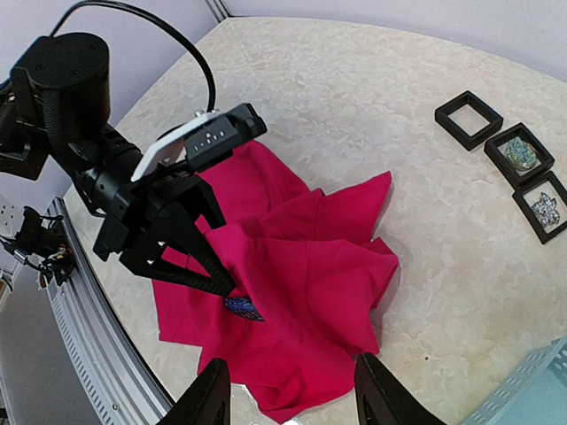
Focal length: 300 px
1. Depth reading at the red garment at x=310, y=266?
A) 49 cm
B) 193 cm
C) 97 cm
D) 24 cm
D)
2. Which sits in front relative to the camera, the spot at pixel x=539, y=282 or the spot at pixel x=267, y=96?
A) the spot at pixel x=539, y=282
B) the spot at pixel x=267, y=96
A)
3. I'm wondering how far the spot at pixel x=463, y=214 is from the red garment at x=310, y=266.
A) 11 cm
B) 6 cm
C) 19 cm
C)
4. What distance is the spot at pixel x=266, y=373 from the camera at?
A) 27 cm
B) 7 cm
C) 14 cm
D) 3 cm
A)
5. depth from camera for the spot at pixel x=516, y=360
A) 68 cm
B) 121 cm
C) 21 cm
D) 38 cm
C)
